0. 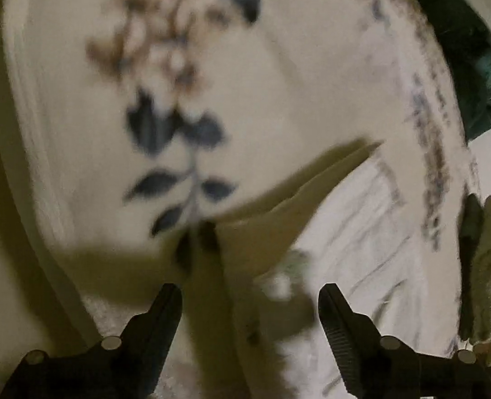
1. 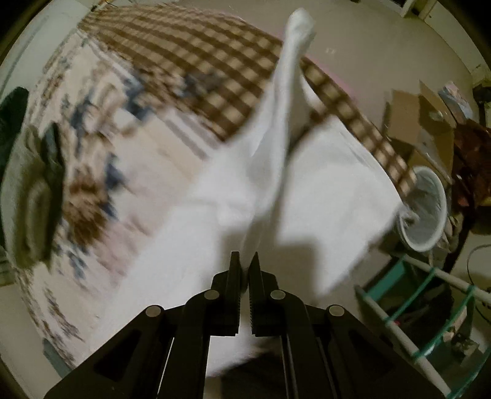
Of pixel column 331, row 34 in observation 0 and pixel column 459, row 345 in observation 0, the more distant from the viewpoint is pixel column 459, row 345 in observation 0.
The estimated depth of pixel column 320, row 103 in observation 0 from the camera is 18.0 cm.
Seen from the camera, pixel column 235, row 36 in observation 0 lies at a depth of 14.9 cm.
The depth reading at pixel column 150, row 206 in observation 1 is 23.6 cm.
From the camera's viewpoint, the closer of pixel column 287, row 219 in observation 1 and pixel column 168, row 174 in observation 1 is pixel column 287, row 219 in observation 1.
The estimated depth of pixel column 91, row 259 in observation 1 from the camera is 25.6 cm.
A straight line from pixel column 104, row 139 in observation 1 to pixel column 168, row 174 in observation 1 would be 15.5 cm long.
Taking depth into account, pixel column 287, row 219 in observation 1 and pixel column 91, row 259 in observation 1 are 34.9 cm apart.
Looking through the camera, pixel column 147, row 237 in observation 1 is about 23.6 cm away.
